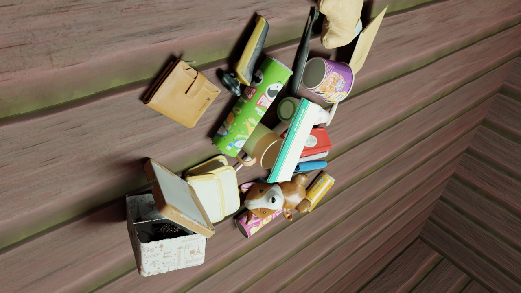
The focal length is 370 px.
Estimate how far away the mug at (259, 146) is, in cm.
90.0
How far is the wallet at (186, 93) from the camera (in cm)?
72.3
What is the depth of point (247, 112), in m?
0.803
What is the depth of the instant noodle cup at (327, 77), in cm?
94.2
